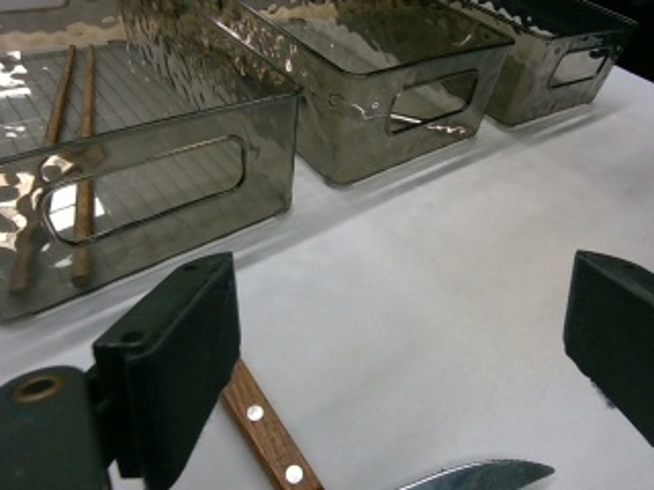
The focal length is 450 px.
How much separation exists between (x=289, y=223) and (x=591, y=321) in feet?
0.631

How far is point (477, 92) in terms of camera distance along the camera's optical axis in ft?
1.012

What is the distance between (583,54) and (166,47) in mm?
331

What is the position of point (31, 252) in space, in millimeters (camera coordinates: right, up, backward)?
(-112, -3, -180)

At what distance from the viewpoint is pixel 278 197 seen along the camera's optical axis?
0.250 meters

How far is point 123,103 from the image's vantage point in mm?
329

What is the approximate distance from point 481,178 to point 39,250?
263mm

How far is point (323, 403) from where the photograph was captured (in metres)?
0.183

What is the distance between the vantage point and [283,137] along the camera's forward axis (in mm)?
223

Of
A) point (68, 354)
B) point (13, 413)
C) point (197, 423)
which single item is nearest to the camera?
point (13, 413)

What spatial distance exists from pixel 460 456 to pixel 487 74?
0.818 ft

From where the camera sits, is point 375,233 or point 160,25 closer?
point 375,233

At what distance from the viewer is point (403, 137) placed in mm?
290

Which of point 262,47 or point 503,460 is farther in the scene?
point 262,47

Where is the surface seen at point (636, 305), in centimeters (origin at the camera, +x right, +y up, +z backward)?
(5.3, -1.0, -7.2)

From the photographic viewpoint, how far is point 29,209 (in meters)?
0.169

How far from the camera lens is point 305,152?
29.2 cm

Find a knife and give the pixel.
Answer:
(479, 472)

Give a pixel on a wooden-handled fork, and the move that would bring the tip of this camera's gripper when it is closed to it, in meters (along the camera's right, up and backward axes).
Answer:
[268, 439], offset (-0.041, -0.064, -0.052)
